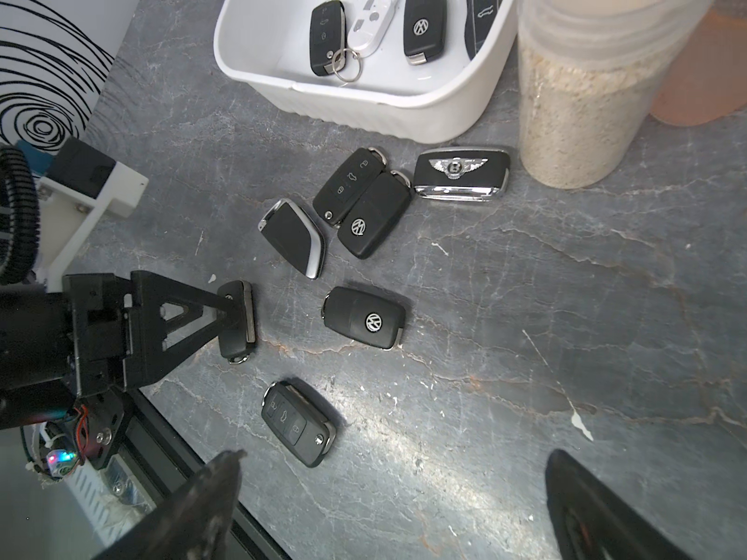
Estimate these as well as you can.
Compute the x-y correction (gripper frame, no approach) needed to point the gripper at the black flip key at (432, 33). Reply in plain English. Roughly 2.8cm right and 13.8cm up.
Is the black car key at (361, 316) less than 8.9cm from the gripper's fingertips? True or false? False.
How far in front of the end effector tip, along its axis, is the black flip key at (432, 33)? Reply in plain English. 23.6cm along the approach axis.
